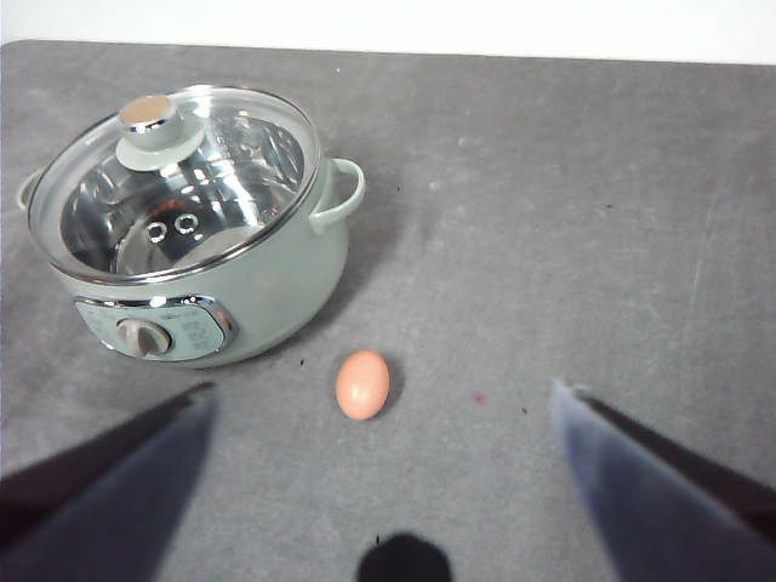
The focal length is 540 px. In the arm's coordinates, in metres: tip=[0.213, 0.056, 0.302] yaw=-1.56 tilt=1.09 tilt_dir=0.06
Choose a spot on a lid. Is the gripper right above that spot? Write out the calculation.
Lid: at (178, 182)
Spot straight below the gripper: below the image
Offset right in the image: about -0.219 m
Offset up in the image: about 0.340 m
Image right, in the arm's axes = (cos(yaw), sin(yaw)) = (cos(-1.56), sin(-1.56)) = (0.011, -1.000)
Image up, in the arm's axes = (-sin(yaw), cos(yaw)) = (1.000, 0.011)
Move = offset right * image right + offset up * image up = -0.219 * (0.011, -1.000) + 0.340 * (1.000, 0.011) = (0.338, 0.223) m
Target = tip + move = (0.213, 0.056) + (0.338, 0.223) = (0.551, 0.279) m
Distance to move = sqrt(0.338^2 + 0.223^2) = 0.405 m
Lined up (within 0.02 m)? 0.405 >= 0.02, so no
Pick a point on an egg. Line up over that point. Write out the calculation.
Egg: at (365, 376)
Spot straight below the gripper: below the image
Offset right in the image: about -0.045 m
Offset up in the image: about 0.162 m
Image right, in the arm's axes = (cos(yaw), sin(yaw)) = (cos(-1.56), sin(-1.56)) = (0.011, -1.000)
Image up, in the arm's axes = (-sin(yaw), cos(yaw)) = (1.000, 0.011)
Move = offset right * image right + offset up * image up = -0.045 * (0.011, -1.000) + 0.162 * (1.000, 0.011) = (0.162, 0.047) m
Target = tip + move = (0.213, 0.056) + (0.162, 0.047) = (0.375, 0.103) m
Distance to move = sqrt(0.162^2 + 0.047^2) = 0.169 m
Lined up already (within 0.02 m)? 0.169 >= 0.02, so no
